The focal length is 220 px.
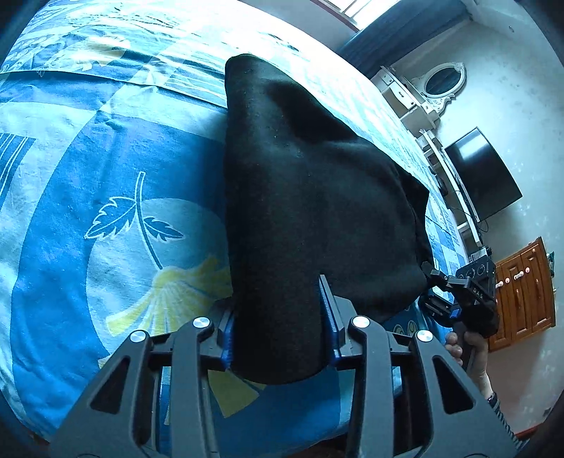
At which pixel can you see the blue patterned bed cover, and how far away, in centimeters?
(105, 183), 10.2 centimeters

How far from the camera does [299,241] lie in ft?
0.33

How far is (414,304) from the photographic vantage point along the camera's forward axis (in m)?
0.26

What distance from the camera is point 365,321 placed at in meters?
0.07

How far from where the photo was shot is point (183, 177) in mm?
138

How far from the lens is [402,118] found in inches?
75.14

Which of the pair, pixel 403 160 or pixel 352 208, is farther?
pixel 403 160

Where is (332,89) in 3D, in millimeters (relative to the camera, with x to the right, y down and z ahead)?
(134, -367, 480)

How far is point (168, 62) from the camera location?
0.18m

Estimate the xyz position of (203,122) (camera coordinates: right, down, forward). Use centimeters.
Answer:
(-7.1, -9.5, 17.1)

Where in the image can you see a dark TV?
(483, 172)

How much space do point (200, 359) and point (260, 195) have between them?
7.2cm

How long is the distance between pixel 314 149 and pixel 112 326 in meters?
0.18

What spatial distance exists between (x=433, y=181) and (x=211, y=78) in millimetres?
1020

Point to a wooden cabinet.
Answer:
[521,288]

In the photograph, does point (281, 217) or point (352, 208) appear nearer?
point (281, 217)

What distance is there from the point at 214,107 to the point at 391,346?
234mm

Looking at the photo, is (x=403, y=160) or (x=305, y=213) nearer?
(x=305, y=213)

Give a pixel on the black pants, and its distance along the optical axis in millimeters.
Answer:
[310,211], 120 millimeters

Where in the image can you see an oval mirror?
[441, 81]

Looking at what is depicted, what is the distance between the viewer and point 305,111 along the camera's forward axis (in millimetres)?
162

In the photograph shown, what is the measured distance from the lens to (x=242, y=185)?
0.10 m
